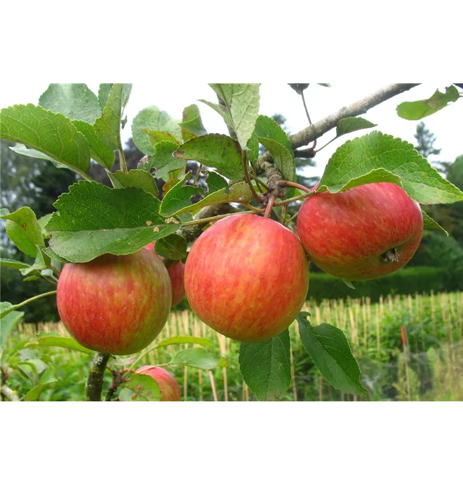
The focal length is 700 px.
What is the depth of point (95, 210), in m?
0.411
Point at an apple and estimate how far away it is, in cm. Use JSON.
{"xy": [247, 277], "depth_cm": 39.1}
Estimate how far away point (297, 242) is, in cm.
41.2
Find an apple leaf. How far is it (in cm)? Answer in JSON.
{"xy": [105, 221], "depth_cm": 41.3}
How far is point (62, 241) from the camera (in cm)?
40.7
